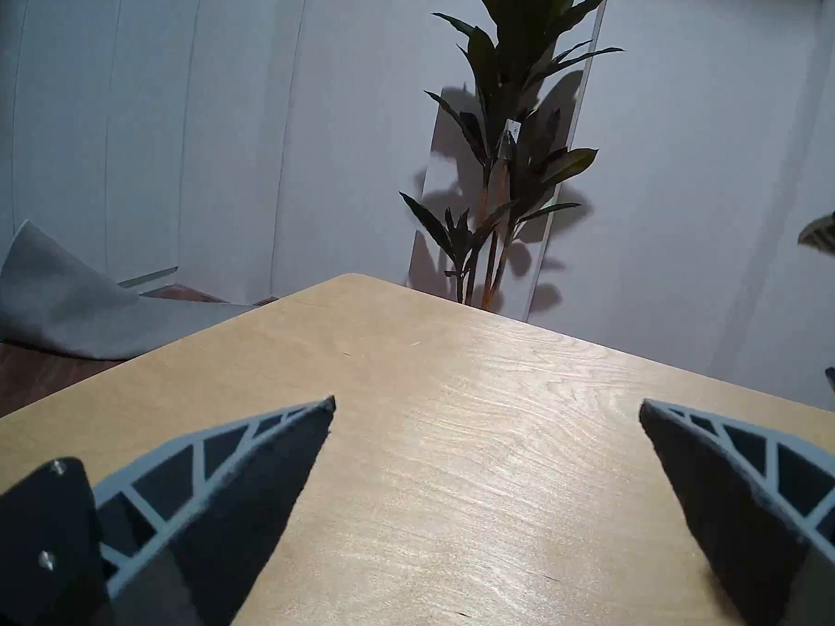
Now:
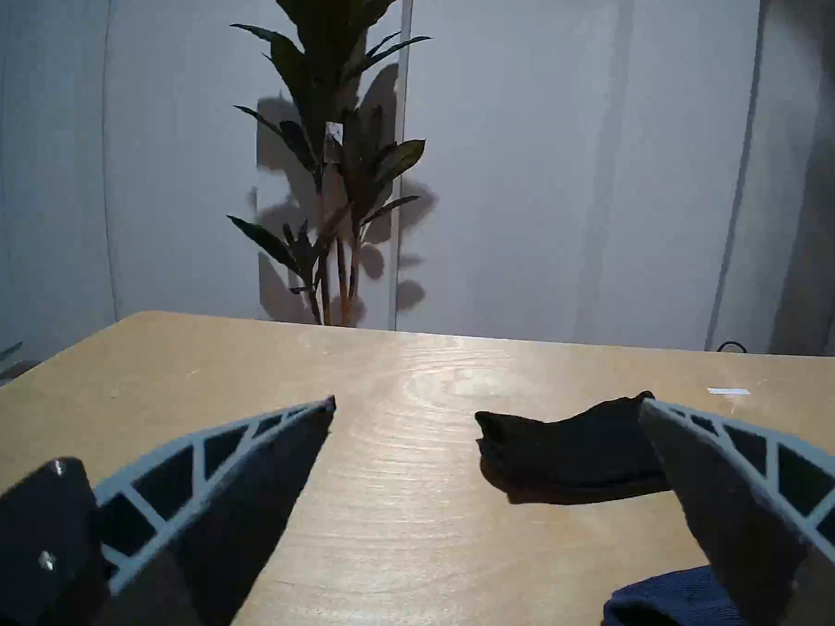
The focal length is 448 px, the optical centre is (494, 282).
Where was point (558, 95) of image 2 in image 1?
[738, 124]
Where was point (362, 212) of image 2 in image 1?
[521, 210]
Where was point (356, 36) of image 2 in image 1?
[550, 40]
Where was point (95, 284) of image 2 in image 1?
[261, 230]
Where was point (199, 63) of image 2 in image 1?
[391, 45]
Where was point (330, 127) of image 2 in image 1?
[509, 124]
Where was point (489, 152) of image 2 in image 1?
[655, 171]
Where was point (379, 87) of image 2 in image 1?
[560, 92]
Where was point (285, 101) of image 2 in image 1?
[469, 93]
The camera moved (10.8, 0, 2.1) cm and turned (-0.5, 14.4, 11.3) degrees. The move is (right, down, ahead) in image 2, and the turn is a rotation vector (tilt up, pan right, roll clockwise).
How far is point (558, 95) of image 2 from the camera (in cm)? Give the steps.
In image 1: (738, 124)
Lens distortion: too large to triangulate
Estimated depth ≈ 172.8 cm
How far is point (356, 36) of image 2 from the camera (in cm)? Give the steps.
In image 1: (550, 40)
Lens distortion: too large to triangulate
Estimated depth ≈ 129.7 cm
